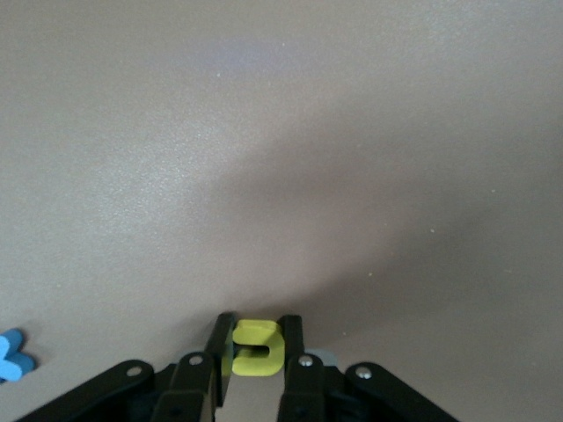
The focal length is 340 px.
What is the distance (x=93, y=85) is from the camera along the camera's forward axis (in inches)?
6.00

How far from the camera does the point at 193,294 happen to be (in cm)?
16.1

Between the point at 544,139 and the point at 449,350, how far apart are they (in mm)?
106

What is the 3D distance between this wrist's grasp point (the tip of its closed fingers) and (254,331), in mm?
14

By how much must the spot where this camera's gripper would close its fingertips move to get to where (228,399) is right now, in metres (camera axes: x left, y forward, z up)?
(0.016, 0.001, -0.032)

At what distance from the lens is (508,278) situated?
158 mm

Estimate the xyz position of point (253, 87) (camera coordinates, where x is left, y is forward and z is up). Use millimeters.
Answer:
(13, 151, 56)

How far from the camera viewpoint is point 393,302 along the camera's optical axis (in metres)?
0.160

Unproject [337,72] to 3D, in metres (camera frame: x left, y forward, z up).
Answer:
(-0.024, 0.150, 0.062)

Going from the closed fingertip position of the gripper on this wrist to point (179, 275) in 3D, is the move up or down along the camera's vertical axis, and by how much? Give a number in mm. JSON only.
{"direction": "up", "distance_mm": 30}

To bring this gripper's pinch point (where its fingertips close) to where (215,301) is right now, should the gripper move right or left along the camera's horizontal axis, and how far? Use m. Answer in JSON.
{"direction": "left", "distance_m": 0.022}

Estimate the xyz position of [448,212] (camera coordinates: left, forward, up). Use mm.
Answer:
(-75, 155, 0)

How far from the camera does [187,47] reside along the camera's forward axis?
0.150m

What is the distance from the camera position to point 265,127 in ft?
0.502

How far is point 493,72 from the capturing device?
0.488 feet

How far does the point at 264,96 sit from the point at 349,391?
0.121 metres

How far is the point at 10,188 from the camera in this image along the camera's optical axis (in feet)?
0.517

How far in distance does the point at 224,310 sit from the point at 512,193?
0.143 m

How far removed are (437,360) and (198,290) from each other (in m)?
0.119

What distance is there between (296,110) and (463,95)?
74 millimetres

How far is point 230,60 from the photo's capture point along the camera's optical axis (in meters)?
0.150

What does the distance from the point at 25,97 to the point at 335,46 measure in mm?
142
